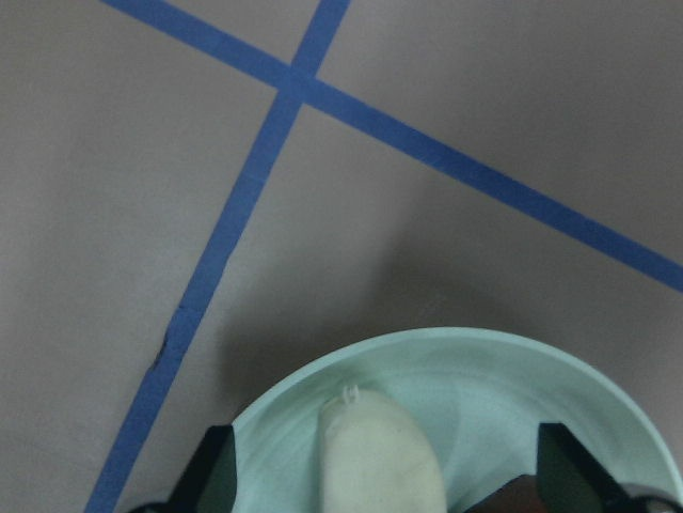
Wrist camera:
How far forward must the end effector still travel before its fingertips draw even with the green plate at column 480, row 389, in millimeters?
32
Which way is the green plate from the gripper, left or right?
right
